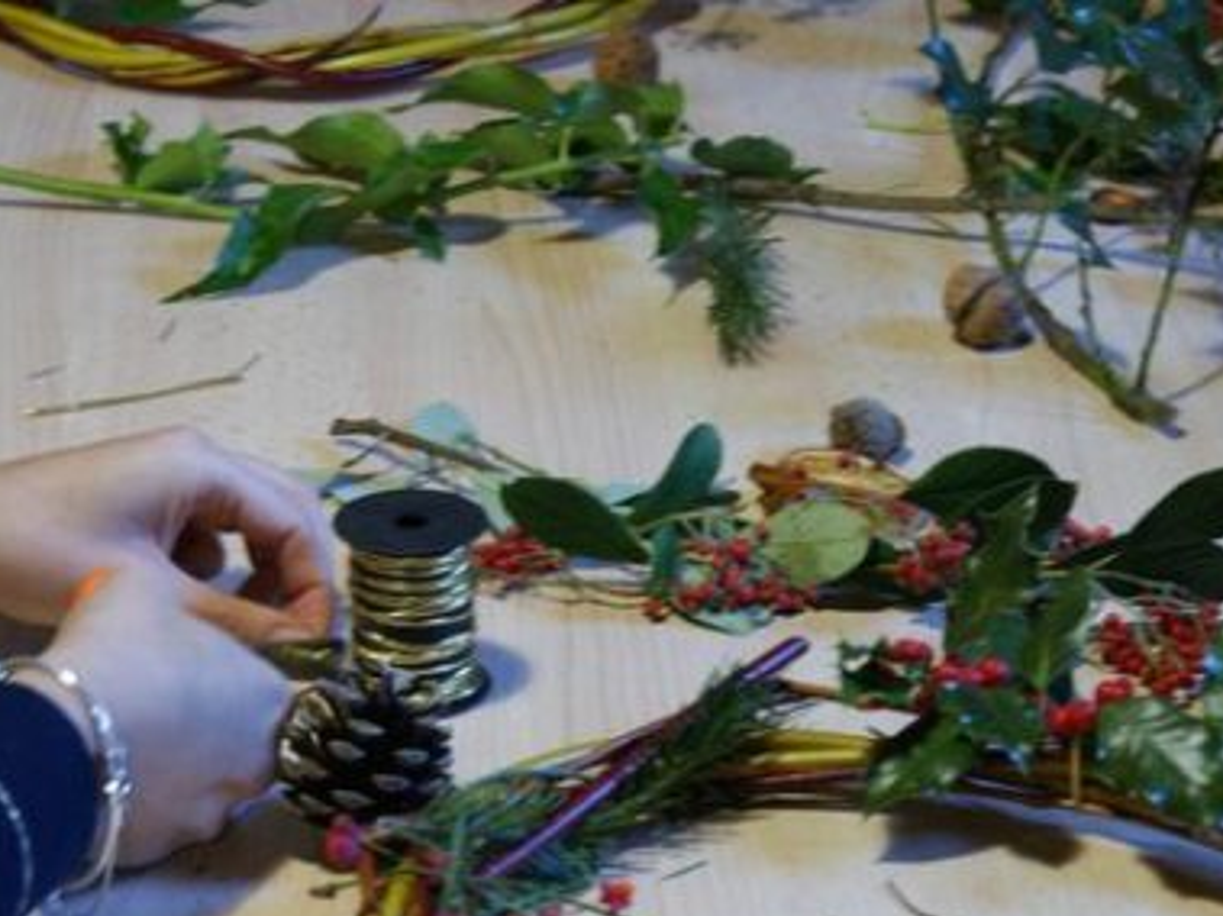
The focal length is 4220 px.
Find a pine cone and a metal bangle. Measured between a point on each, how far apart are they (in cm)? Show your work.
Pine cone: pixel (359, 749), depth ≈ 116.4 cm
Metal bangle: pixel (108, 782), depth ≈ 114.4 cm
Difference in the image plane ≈ 6.7 cm
Depth difference = 116.4 - 114.4 = 2.0 cm
Straight-line distance = √(difference in the image plane² + depth difference²) = √(6.7² + 2.0²) = 7.0 cm
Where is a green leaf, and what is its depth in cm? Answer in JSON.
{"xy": [1192, 533], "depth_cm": 128.3}
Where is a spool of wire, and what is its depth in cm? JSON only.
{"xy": [414, 591], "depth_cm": 122.9}
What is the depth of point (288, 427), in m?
1.382
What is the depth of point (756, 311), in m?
1.454
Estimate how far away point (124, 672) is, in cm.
116.4
